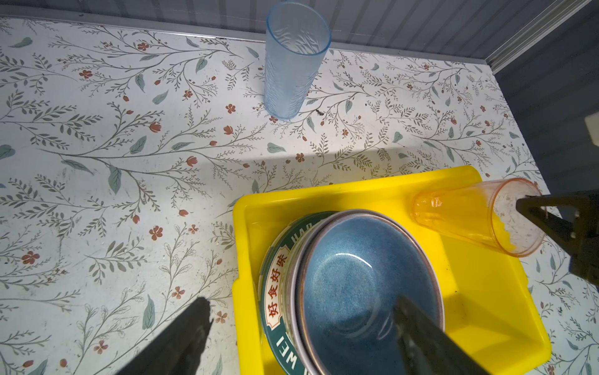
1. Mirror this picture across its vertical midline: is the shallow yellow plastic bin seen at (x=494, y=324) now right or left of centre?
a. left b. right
a. left
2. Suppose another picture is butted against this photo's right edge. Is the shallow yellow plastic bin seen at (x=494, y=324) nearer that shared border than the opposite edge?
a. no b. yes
b. yes
